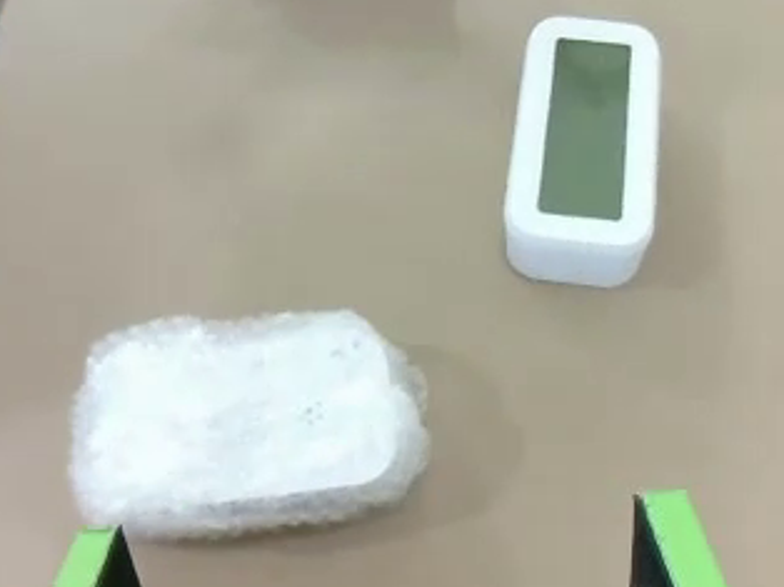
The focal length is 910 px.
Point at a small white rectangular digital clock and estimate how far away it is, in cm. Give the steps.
Pixel: (580, 183)
Endpoints: (513, 144), (655, 159)
Apparent size = √((655 − 513)² + (159 − 144)²) = 143 px
Physical size ≈ 7.0 cm
Depth = focal length × physical size ÷ apparent size = 910 × 7.0 ÷ 143 = 44.5 cm
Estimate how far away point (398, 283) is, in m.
0.464
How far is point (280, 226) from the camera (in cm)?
48.8
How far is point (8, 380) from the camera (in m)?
0.470
